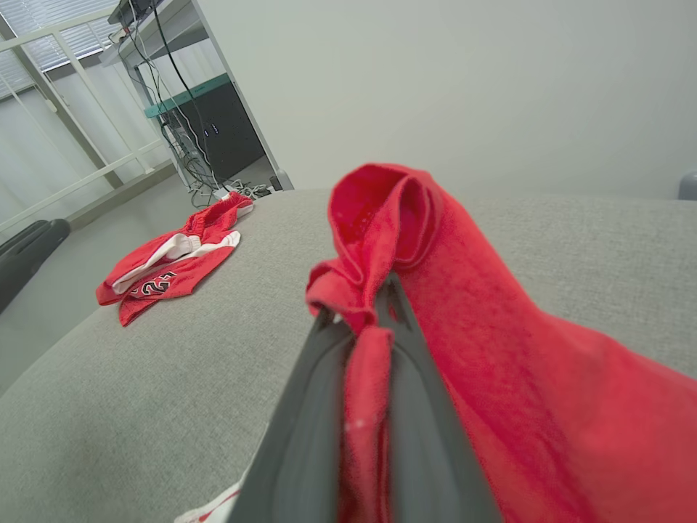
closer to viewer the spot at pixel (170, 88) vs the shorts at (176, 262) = The shorts at (176, 262)
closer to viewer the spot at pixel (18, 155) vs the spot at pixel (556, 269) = The spot at pixel (556, 269)
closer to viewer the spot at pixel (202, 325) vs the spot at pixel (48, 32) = The spot at pixel (202, 325)
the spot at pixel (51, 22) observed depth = 2.41 m
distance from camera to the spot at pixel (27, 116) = 2.48 m
